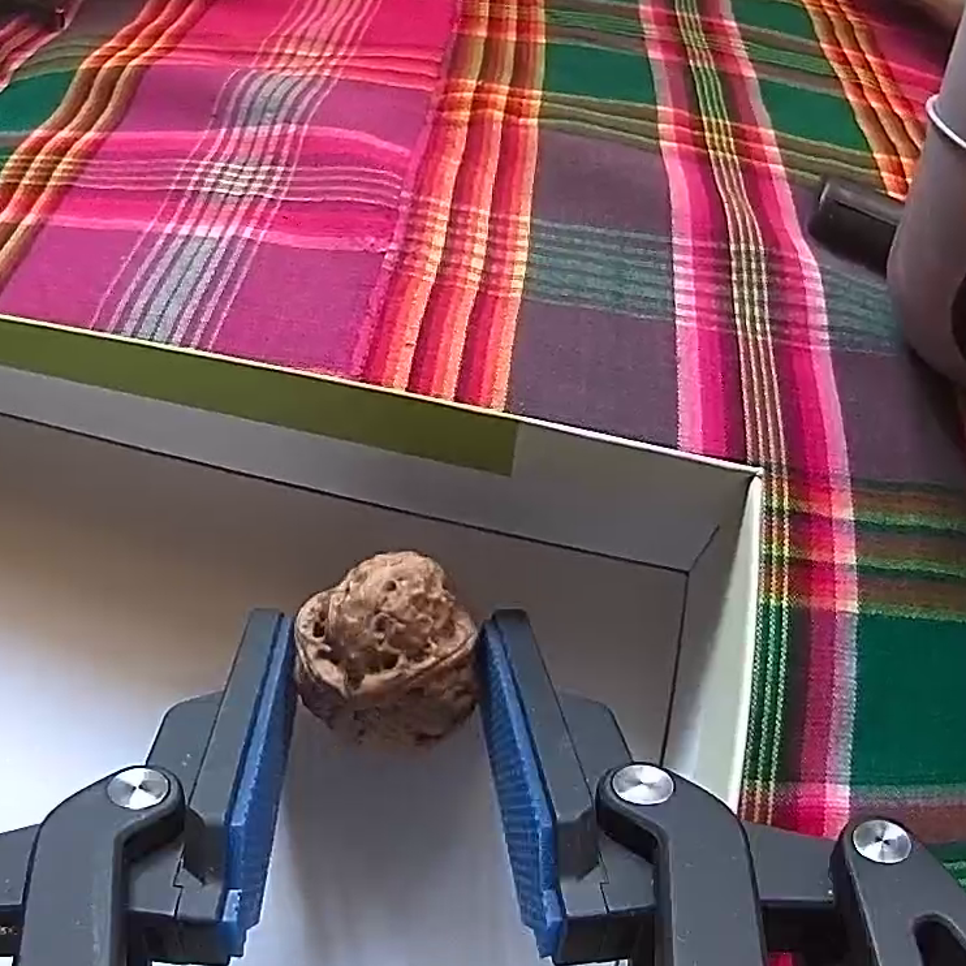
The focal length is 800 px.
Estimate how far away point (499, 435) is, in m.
0.121
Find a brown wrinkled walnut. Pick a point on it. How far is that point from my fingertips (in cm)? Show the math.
Where the fingertips would meet: at (386, 654), depth ≈ 12.9 cm
Brown wrinkled walnut: at (388, 667), depth ≈ 10.5 cm
Forward = object depth - fingertip depth = 10.5 - 12.9 = -2.4 cm
Right of the fingertips ≈ 0.0 cm
Down from the fingertips ≈ -0.5 cm
Straight-line distance = sqrt(forward^2 + right^2 + down^2) = sqrt((-2.4)^2 + 0.0^2 + (-0.5)^2) = 2.5 cm
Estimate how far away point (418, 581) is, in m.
0.112
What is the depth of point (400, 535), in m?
0.144
